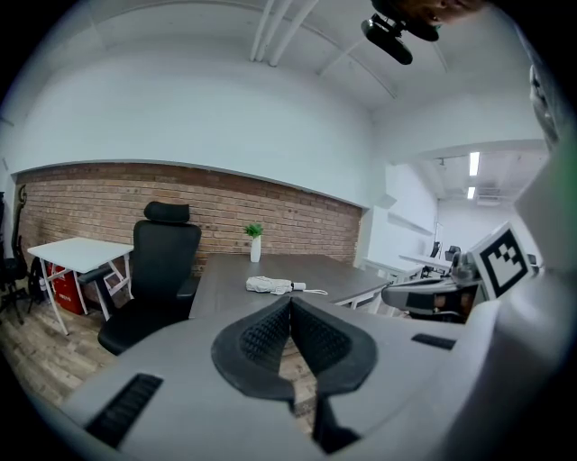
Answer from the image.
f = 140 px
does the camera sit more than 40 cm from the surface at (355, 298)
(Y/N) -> Y
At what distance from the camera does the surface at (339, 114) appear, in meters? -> ~1.398 m
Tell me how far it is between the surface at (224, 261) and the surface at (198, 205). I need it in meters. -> ~0.518 m
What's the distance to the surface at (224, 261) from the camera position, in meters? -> ~0.905 m
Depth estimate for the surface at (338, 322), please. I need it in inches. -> ~2.5 in
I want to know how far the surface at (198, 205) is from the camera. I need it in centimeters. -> ~99.1 cm
